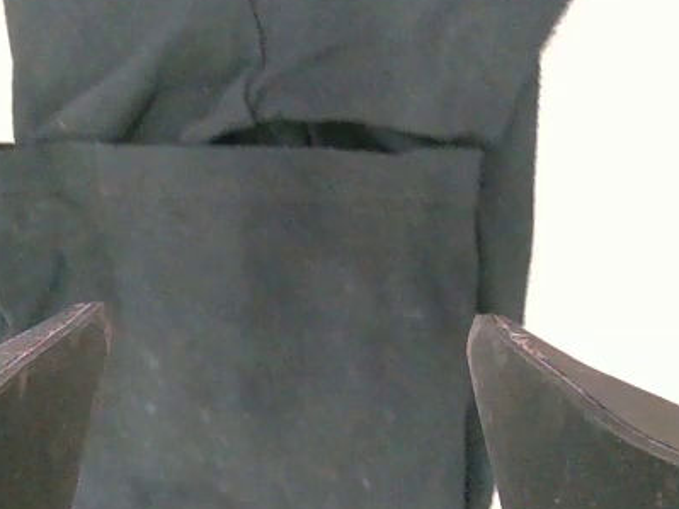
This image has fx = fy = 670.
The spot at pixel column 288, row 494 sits 24.8 cm from the camera.
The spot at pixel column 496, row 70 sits 23.4 cm from the camera.
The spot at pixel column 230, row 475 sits 25.4 cm from the camera.
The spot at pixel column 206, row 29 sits 25.7 cm from the camera.
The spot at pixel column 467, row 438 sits 23.4 cm from the camera.
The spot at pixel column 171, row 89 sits 26.3 cm from the camera.
